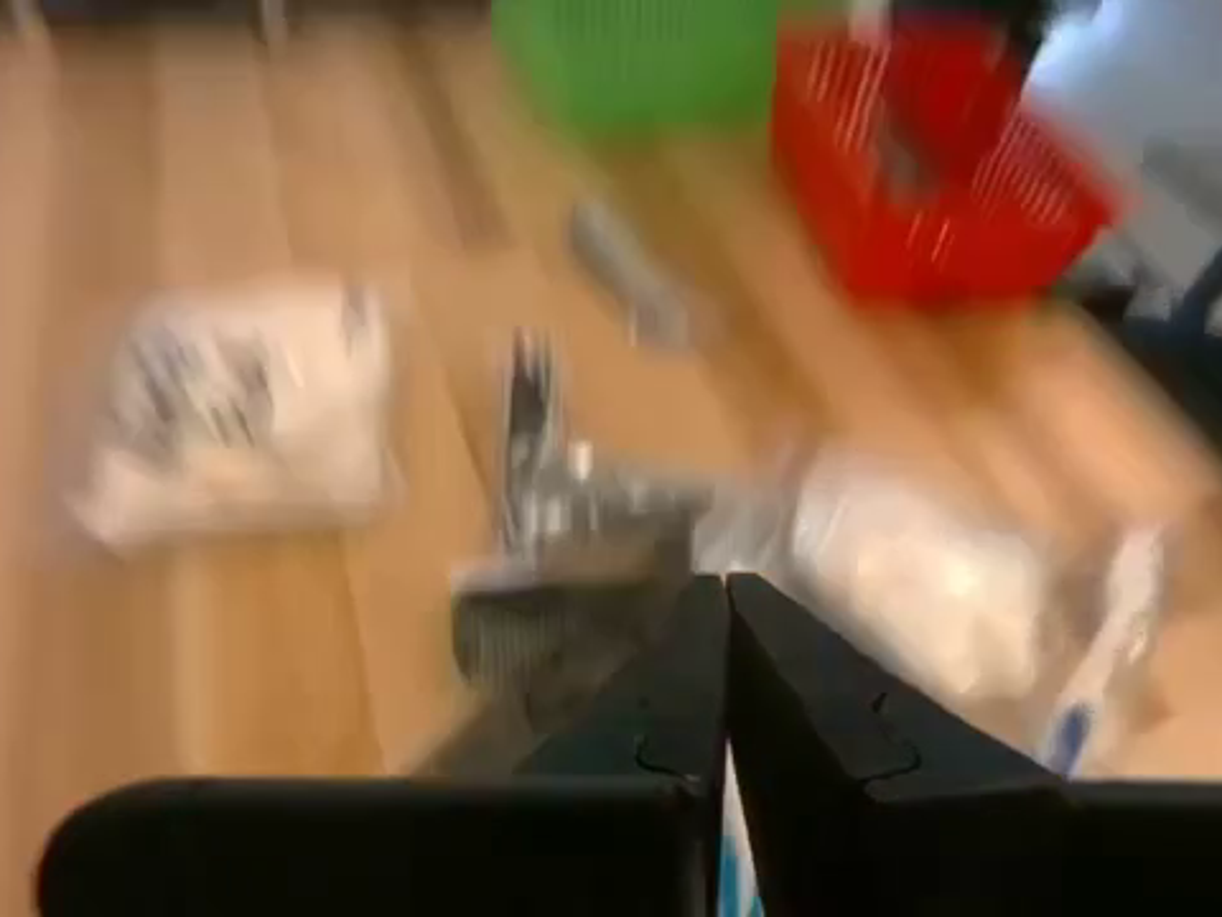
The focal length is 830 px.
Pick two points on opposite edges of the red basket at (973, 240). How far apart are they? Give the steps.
True span ≈ 12.2 cm
Opposite edges: (783, 173), (1065, 153)
Span in pixels = √((1065 - 783)² + (173 - 153)²) = 283 px
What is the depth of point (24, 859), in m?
0.181
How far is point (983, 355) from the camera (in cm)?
34.6
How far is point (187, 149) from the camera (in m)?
0.352
